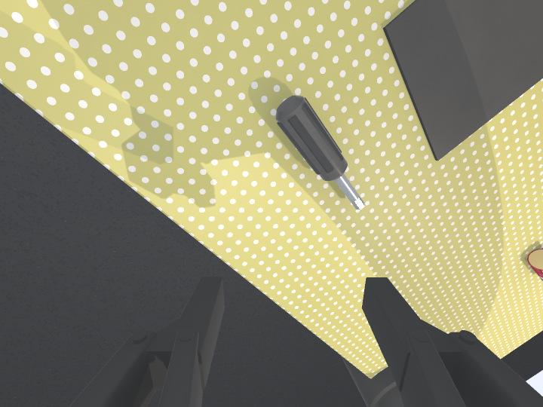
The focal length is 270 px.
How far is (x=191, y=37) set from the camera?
134mm

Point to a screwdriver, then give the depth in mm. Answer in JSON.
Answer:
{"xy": [315, 144], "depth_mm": 155}

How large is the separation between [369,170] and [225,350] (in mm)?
1618

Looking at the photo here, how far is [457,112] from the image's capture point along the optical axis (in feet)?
0.629

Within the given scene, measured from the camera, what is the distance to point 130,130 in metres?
0.145

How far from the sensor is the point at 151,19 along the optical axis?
0.416 ft

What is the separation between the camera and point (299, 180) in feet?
0.610

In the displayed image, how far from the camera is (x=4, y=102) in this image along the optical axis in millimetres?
792

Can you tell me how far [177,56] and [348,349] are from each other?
0.314 m

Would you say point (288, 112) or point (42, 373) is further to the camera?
point (42, 373)

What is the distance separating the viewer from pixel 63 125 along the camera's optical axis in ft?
0.448

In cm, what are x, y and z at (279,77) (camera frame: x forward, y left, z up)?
(15.3, -0.5, 7.2)

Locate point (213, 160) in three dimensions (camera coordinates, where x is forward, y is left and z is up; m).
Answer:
(0.164, 0.036, 0.027)

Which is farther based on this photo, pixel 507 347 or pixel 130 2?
pixel 507 347

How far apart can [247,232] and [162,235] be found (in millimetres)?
1022

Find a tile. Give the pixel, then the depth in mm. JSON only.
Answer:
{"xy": [465, 62], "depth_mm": 176}

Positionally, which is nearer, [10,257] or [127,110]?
[127,110]

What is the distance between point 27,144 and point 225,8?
104.6cm

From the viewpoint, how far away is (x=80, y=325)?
1.201 metres
